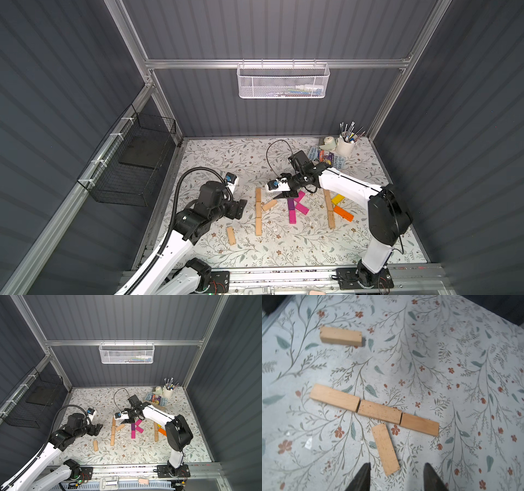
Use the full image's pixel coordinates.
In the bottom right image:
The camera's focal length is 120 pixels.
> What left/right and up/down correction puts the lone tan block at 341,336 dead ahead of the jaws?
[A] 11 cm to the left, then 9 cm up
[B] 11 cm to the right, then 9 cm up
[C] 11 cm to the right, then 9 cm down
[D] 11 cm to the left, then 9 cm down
[A]
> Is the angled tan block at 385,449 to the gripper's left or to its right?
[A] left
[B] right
[A]
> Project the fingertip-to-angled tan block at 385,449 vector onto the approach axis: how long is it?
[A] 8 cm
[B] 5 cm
[A]
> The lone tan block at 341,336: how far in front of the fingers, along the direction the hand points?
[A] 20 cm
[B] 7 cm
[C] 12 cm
[A]
